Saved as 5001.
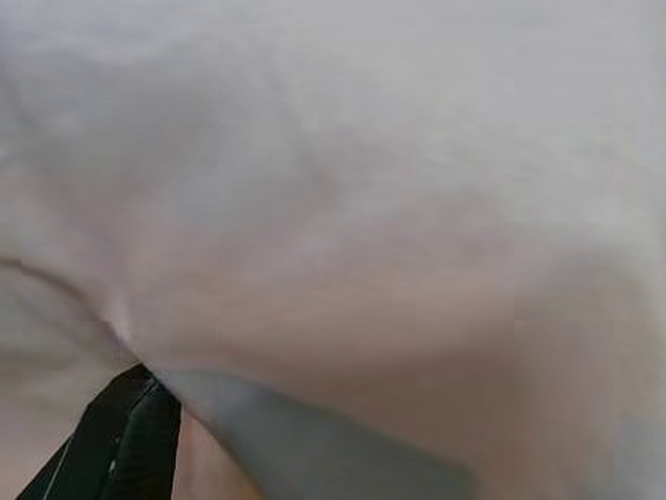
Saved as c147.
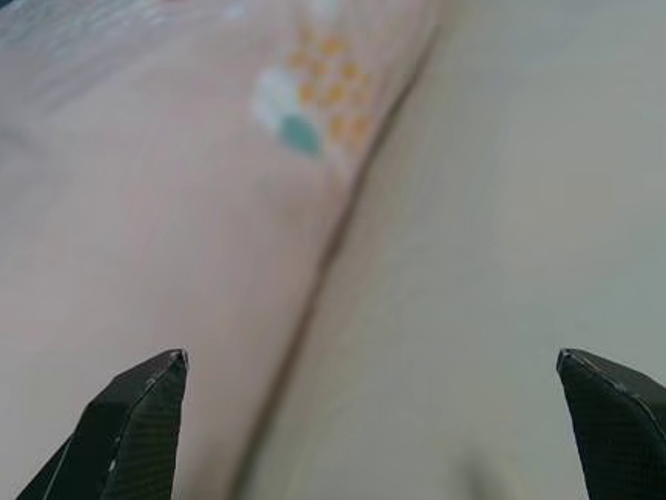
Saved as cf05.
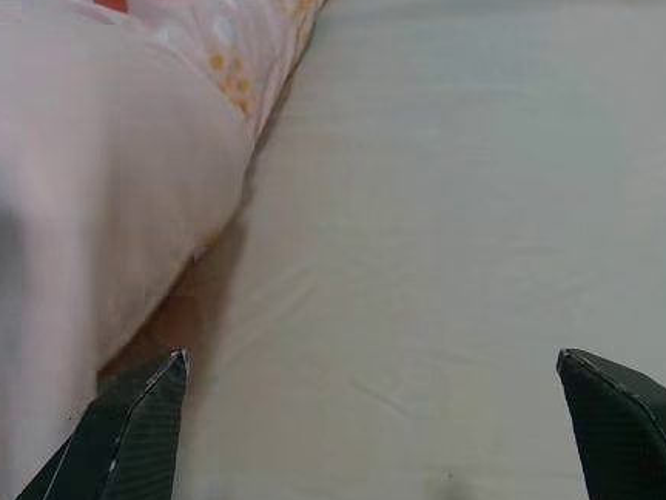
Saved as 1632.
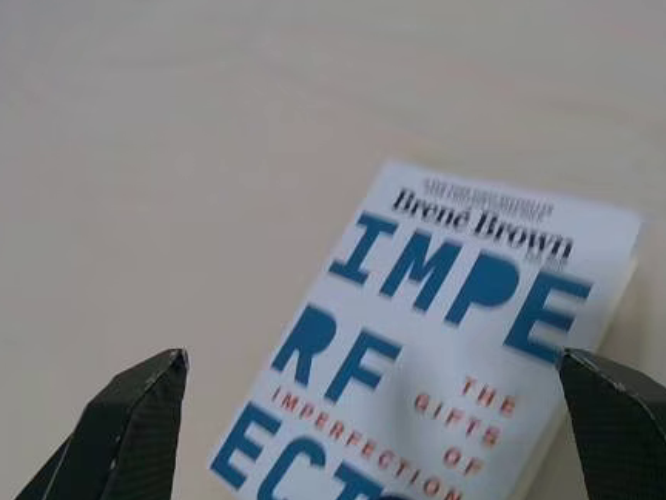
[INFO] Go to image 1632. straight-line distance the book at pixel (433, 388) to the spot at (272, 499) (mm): 98
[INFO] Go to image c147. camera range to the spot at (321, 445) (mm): 211
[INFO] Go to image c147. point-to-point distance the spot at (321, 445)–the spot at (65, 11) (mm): 245
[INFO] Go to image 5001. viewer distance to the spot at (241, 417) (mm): 87
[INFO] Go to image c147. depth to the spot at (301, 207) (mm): 257
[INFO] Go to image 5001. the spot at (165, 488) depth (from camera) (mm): 87
